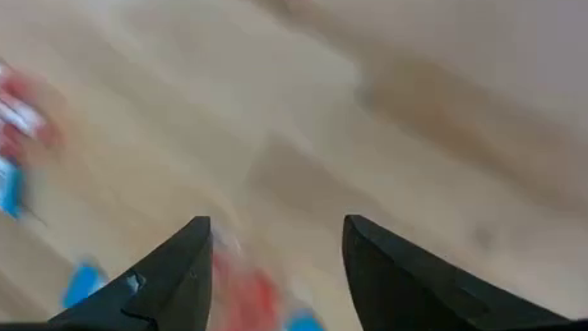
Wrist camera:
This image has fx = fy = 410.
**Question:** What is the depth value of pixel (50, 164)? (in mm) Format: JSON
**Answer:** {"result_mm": 219}

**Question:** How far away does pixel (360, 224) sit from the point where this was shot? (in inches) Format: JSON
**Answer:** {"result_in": 4.0}

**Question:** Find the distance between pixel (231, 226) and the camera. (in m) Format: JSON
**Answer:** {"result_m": 0.196}

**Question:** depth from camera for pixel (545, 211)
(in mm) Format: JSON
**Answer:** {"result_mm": 160}

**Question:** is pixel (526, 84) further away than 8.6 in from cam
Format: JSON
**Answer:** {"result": false}

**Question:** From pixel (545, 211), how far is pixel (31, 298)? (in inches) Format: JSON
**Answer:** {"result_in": 11.0}

